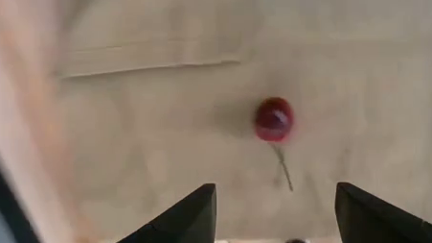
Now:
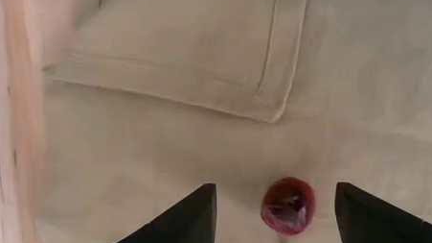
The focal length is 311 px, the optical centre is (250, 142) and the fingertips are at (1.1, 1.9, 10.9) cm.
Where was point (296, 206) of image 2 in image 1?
[280, 117]
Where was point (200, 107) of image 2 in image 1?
[183, 66]
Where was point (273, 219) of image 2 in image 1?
[266, 131]
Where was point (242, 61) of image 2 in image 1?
[204, 19]
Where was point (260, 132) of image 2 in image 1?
[233, 71]
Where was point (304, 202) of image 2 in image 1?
[285, 112]
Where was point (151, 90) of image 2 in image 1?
[142, 65]
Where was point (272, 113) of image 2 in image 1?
[237, 53]
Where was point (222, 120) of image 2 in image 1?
[202, 71]
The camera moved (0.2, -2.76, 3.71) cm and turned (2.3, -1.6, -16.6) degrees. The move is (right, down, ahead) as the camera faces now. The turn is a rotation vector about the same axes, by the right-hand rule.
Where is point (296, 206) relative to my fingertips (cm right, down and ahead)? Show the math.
In image 1: (280, 117)
Lens distortion: small
With the camera's turn undone = (280, 117) rotated by (-2.3, 1.6, 16.6) degrees = (293, 140)
Shift in y = 140 - 206 = -66 px
Pixels from centre = 140 - 142 = -2 px
Depth = (focal length * move down - pixels from centre * move ahead) / shift = (311 * (-2.76) - (-2) * 3.71) / (-66) = (-858.36 - (-7.42)) / (-66) = -850.94 / (-66) = 12.9 cm
Right of the camera = (x - centre x) * depth / focal length = (296 - 250) * 12.9 / 311 = 1.9 cm
Down from the camera = (y - centre y) * depth / focal length = (206 - 142) * 12.9 / 311 = 2.7 cm
From the fingertips = (right, down, depth) - fingertips = (1.9, 2.7, 12.9) - (1.1, 1.9, 10.9) = (0.8, 0.8, 2.0) cm
Between the fingers? no
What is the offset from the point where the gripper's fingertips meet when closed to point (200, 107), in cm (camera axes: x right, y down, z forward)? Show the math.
In image 1: (183, 66)
Lens distortion: small
With the camera's turn undone = (183, 66) rotated by (-2.3, 1.6, 16.6) degrees = (215, 65)
Shift in y = 65 - 107 = -42 px
Pixels from centre = 65 - 142 = -77 px
Depth = (focal length * move down - pixels from centre * move ahead) / shift = (311 * (-2.76) - (-77) * 3.71) / (-42) = (-858.36 - (-285.67)) / (-42) = -572.69 / (-42) = 13.6 cm
Right of the camera = (x - centre x) * depth / focal length = (200 - 250) * 13.6 / 311 = -2.2 cm
Down from the camera = (y - centre y) * depth / focal length = (107 - 142) * 13.6 / 311 = -1.5 cm
From the fingertips = (right, down, depth) - fingertips = (-2.2, -1.5, 13.6) - (1.1, 1.9, 10.9) = (-3.3, -3.4, 2.7) cm
Between the fingers? no
